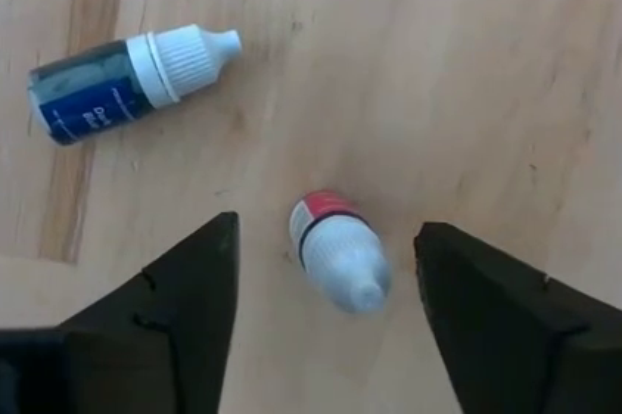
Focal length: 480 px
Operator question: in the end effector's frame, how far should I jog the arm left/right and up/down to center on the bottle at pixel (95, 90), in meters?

left 0.053 metres; up 0.032 metres

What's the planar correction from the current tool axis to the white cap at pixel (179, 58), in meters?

left 0.035 metres; up 0.039 metres

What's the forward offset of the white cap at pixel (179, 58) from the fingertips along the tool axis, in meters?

0.013 metres

